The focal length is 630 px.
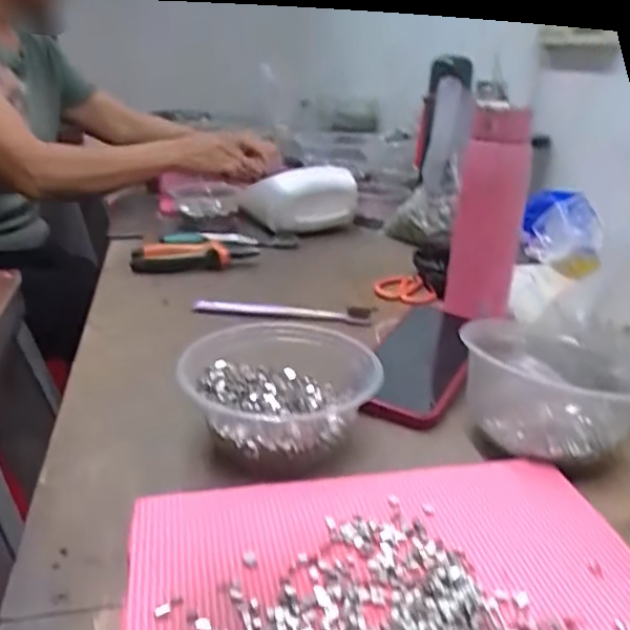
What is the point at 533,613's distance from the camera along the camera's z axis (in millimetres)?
305

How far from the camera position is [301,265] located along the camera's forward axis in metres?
0.880

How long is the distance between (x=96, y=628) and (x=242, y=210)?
27.56 inches

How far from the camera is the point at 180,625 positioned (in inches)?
11.49

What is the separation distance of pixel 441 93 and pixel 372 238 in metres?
0.224

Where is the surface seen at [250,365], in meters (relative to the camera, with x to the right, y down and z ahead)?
(-0.049, 0.039, 0.483)

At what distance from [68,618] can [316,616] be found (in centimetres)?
12.2

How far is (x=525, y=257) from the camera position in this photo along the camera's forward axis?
0.826 metres

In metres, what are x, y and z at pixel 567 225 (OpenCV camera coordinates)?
(0.304, -0.108, 0.762)

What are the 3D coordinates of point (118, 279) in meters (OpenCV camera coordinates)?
(-0.225, -0.040, 0.725)

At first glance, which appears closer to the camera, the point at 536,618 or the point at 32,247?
the point at 536,618

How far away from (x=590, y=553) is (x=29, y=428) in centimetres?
90.2

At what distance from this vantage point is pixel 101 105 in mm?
1196

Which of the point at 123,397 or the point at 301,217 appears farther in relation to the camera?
the point at 301,217

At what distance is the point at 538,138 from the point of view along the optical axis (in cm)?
95.8

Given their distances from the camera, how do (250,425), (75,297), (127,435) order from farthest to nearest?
(75,297) → (127,435) → (250,425)

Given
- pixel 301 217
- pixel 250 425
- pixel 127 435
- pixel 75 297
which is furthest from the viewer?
pixel 75 297

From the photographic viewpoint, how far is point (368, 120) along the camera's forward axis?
69.54 inches

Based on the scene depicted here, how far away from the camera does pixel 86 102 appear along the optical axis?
3.745 ft

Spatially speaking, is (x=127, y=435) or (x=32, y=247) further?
(x=32, y=247)

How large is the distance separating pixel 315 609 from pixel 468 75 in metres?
0.830

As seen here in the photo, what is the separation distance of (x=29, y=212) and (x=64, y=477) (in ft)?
2.673

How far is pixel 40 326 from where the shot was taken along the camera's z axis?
3.429 ft
